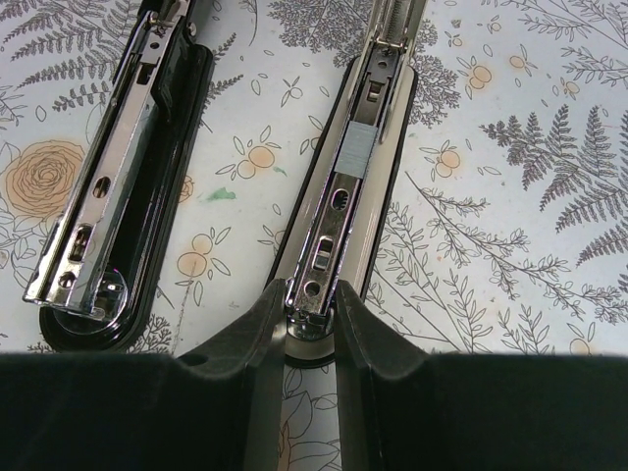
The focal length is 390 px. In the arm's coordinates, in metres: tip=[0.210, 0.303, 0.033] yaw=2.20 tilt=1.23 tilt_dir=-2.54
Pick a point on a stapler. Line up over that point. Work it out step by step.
Stapler: at (92, 284)
Going straight down, the gripper lands at: (310, 289)
Error right in the picture ≈ -0.079 m
Error up in the picture ≈ 0.000 m
Picture right, in the arm's axes = (cos(yaw), sin(yaw)) = (cos(2.20), sin(2.20)) = (-0.589, 0.808)
Picture up, in the arm's axes = (-sin(yaw), cos(yaw)) = (-0.808, -0.589)
Move = error right · picture right + error up · picture up = -0.079 · (-0.589, 0.808) + 0.000 · (-0.808, -0.589) = (0.047, -0.064) m
Goal = tip + move = (0.210, 0.303) + (0.047, -0.064) = (0.257, 0.239) m
Length of the move = √(0.047² + (-0.064)²) = 0.079 m
Lined up already (within 0.02 m)? 0.079 ≥ 0.02, so no
